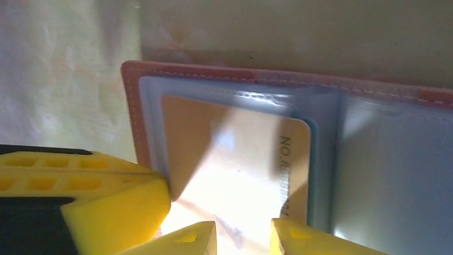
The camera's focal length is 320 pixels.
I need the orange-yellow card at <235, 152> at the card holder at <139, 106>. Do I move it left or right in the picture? left
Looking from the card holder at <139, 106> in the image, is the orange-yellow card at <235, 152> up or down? down
